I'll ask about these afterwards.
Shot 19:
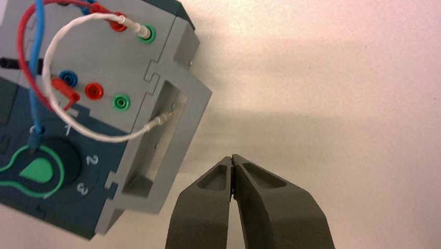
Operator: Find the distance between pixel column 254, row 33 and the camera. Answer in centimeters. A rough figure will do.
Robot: Around 24 centimetres.
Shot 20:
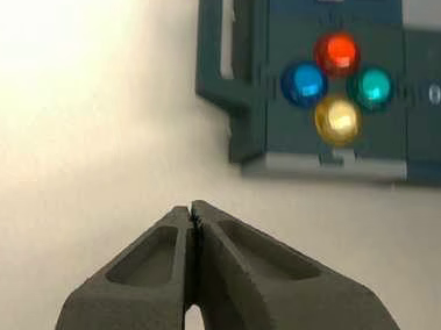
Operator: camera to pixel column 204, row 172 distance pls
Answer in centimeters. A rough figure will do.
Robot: Around 42 centimetres.
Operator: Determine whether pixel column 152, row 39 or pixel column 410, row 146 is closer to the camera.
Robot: Pixel column 410, row 146.
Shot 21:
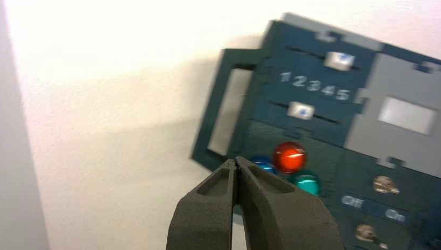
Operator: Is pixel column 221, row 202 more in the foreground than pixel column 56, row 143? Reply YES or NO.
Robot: YES.
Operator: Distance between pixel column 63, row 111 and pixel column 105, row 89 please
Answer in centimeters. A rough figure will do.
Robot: Around 7 centimetres.
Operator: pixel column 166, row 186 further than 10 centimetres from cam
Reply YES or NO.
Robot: YES.
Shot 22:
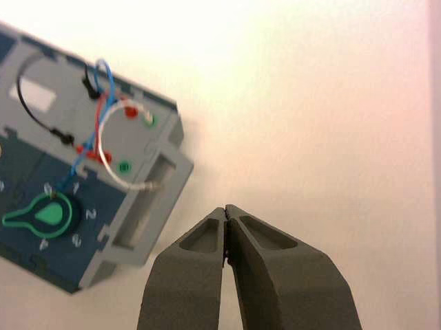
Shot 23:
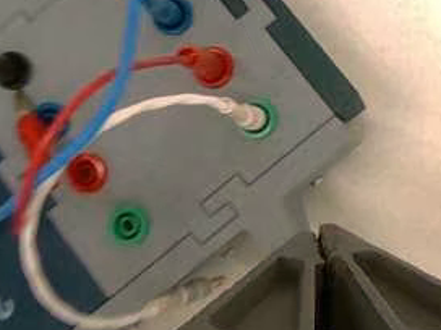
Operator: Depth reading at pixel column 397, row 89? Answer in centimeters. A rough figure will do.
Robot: Around 30 centimetres.
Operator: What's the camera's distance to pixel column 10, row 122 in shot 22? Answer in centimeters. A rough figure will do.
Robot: Around 30 centimetres.
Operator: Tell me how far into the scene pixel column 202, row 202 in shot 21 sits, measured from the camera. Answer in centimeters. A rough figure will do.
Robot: Around 8 centimetres.
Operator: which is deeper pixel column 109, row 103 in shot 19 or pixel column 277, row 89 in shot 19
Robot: Pixel column 277, row 89 in shot 19.
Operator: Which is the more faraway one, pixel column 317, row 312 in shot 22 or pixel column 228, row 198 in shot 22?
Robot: Pixel column 228, row 198 in shot 22.
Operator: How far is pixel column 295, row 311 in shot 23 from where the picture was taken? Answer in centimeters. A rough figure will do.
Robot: Around 10 centimetres.
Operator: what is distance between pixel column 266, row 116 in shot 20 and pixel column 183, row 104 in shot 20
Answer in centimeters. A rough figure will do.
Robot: Around 10 centimetres.
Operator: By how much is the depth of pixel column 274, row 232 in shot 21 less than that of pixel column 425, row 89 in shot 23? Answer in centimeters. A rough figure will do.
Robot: 22 centimetres.
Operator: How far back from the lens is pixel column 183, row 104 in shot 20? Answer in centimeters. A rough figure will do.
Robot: Around 42 centimetres.
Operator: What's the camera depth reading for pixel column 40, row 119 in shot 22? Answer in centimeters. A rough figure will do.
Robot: Around 30 centimetres.
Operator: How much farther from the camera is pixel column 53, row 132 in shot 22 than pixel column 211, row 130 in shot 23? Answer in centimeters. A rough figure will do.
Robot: 4 centimetres.
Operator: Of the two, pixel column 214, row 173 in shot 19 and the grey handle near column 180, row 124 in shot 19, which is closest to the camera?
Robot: Pixel column 214, row 173 in shot 19.
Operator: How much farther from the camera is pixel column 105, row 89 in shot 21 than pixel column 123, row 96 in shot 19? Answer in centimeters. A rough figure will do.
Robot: 15 centimetres.
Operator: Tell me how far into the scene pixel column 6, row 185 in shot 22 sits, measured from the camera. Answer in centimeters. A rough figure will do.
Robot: Around 29 centimetres.
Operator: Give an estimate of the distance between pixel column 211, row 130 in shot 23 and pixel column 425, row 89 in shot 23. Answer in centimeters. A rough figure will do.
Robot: Around 10 centimetres.
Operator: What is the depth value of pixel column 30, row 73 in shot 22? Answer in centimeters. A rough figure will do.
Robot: Around 31 centimetres.
